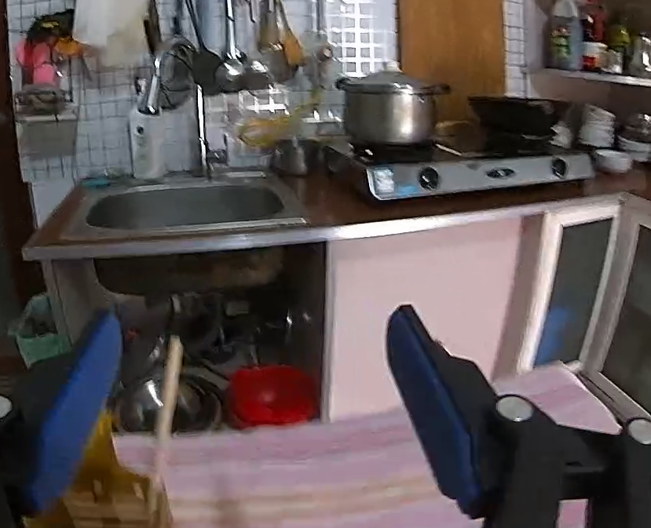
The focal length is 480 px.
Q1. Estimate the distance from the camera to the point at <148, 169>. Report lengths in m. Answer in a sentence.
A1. I'd say 1.29 m.

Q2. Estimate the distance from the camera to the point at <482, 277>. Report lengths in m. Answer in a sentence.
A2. I'd say 1.22 m.

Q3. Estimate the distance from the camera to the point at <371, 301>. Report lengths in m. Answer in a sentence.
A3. I'd say 1.10 m.

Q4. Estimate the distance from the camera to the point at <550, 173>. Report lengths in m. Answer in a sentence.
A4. I'd say 1.17 m.

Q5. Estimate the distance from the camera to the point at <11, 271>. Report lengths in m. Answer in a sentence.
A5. I'd say 1.37 m.

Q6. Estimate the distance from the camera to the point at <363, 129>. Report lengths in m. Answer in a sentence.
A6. I'd say 1.13 m.

